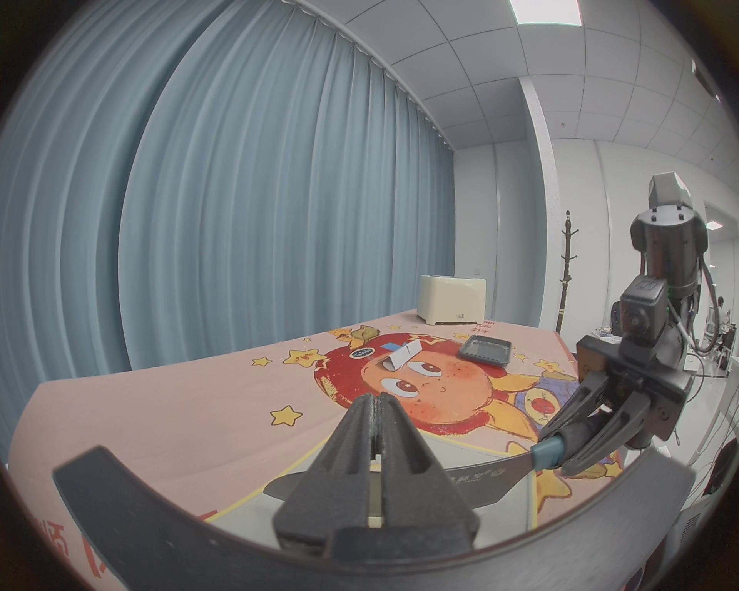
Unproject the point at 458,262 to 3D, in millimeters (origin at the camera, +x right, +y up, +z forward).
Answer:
(1305, 448, 2725)

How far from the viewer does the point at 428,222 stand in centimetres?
202.3

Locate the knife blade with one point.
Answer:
(480, 481)

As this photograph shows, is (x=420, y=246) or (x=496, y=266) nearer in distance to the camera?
(x=420, y=246)

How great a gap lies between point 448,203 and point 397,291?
1593 mm

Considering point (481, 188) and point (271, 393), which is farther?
point (481, 188)

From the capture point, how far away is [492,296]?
247.8 centimetres

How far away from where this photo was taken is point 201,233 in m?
0.653

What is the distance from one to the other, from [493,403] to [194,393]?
0.411 meters

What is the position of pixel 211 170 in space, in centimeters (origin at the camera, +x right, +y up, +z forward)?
(-65.9, 52.3, 62.5)

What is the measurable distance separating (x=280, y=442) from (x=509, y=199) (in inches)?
124.85

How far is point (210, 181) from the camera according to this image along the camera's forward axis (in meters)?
0.633

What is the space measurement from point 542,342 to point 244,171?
1.258m

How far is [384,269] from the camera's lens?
1521mm

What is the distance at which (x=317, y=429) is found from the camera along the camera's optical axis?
18.8cm

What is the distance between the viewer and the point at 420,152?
1.781 metres

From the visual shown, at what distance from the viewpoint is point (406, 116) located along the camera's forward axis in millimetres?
1546

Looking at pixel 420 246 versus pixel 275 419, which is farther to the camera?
pixel 420 246
